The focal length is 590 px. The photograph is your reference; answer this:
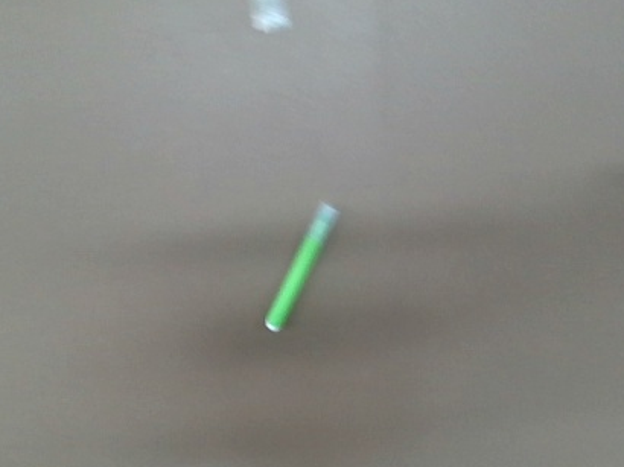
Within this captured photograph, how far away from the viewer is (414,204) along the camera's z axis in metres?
0.554

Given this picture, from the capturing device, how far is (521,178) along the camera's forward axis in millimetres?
549

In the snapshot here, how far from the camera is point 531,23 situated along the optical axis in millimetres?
522

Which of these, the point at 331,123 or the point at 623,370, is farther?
the point at 623,370

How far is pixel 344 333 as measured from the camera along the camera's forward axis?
580 mm

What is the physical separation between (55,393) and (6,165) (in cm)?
23.7

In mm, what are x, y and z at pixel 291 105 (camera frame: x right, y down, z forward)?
(-19, -114, 535)

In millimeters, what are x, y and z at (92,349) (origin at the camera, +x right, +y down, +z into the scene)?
(-224, 118, 584)

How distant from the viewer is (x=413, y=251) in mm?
563

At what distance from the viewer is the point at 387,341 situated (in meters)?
0.582

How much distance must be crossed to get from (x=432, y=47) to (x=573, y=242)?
0.730 ft

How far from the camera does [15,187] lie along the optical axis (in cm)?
55.1

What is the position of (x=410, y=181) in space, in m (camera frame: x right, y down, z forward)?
(0.089, -0.047, 0.549)

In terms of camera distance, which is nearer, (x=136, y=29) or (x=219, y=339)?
(x=136, y=29)

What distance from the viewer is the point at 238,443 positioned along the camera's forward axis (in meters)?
0.605

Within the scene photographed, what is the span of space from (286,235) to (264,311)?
0.261 feet

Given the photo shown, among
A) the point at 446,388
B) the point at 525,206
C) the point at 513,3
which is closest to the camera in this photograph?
the point at 513,3

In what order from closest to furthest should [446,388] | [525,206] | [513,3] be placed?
[513,3], [525,206], [446,388]

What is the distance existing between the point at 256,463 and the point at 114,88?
0.401 m

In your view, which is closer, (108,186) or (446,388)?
(108,186)

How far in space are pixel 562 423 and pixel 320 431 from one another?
0.808 feet

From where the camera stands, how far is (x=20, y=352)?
0.585 metres

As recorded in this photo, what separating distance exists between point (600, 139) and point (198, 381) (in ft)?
1.455
